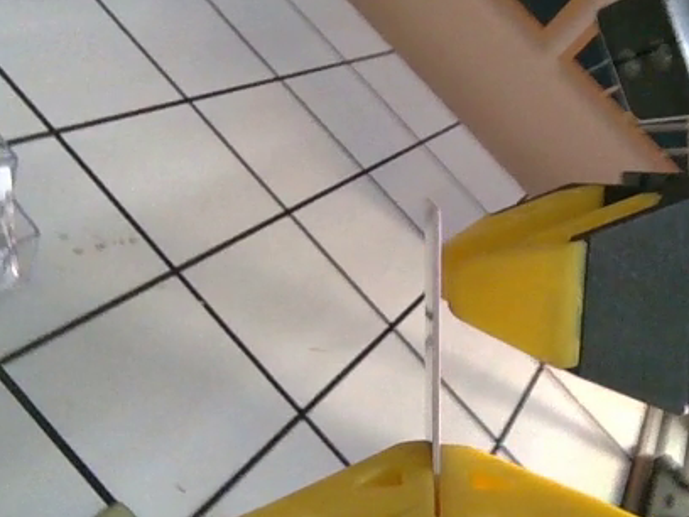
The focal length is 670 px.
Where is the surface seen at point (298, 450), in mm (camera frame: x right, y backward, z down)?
(-22, -338, 95)

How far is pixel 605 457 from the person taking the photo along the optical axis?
18.58 inches

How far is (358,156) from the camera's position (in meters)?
0.525

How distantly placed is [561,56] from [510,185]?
0.139 metres

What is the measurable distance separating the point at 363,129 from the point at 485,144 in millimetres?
208

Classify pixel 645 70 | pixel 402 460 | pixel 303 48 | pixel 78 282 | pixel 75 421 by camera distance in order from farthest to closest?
pixel 303 48 > pixel 78 282 > pixel 75 421 > pixel 645 70 > pixel 402 460

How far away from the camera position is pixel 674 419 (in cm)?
54.8

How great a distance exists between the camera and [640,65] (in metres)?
0.201

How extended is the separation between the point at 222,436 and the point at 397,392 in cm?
11.8

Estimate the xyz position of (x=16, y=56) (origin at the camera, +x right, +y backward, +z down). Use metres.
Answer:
(-0.182, -0.388, -0.113)

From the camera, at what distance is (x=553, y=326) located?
0.553 ft

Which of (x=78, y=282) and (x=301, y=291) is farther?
(x=301, y=291)

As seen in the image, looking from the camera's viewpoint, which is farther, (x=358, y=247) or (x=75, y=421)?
(x=358, y=247)

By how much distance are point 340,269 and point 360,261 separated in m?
0.022

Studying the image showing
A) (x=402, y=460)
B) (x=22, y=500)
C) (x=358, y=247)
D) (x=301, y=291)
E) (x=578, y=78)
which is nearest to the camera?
(x=402, y=460)

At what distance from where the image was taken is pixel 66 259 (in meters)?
0.331

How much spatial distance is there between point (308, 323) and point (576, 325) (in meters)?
0.239

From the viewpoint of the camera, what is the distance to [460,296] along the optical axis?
0.606ft

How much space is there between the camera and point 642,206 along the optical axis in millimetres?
171

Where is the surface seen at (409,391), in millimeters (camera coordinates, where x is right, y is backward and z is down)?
(40, -405, 80)

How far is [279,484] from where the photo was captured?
12.66 inches

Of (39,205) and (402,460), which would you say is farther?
(39,205)

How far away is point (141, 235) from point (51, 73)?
116mm
